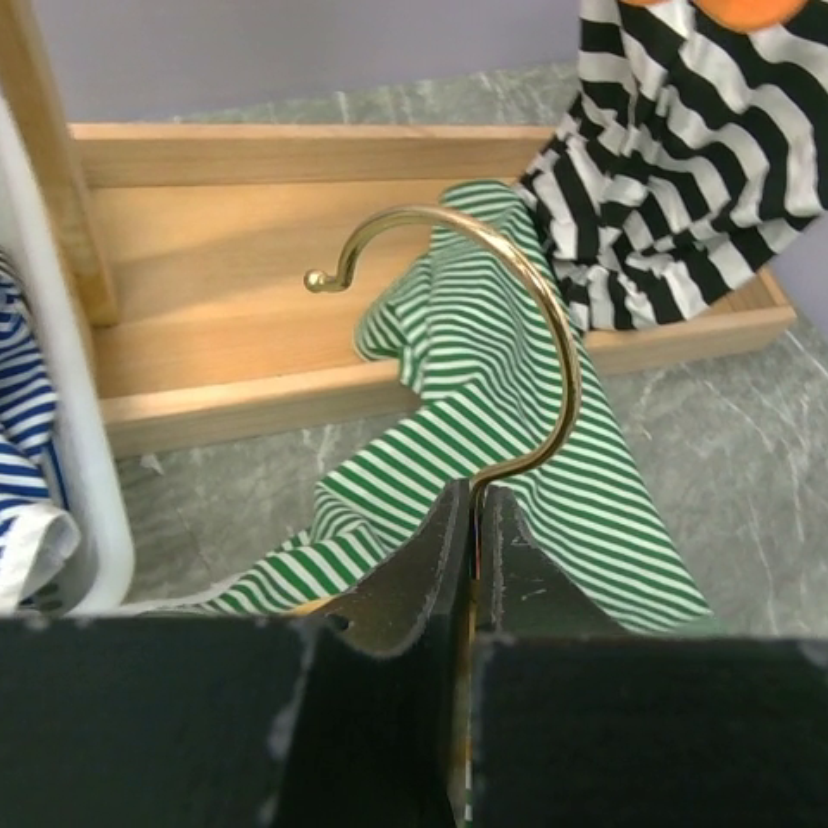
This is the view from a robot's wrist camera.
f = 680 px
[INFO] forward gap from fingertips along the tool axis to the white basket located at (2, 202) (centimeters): 24.9
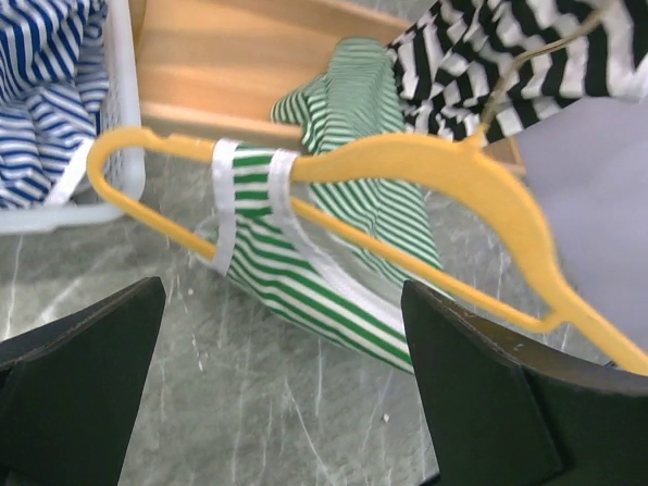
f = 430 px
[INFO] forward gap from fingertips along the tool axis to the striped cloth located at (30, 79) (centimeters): 19.5
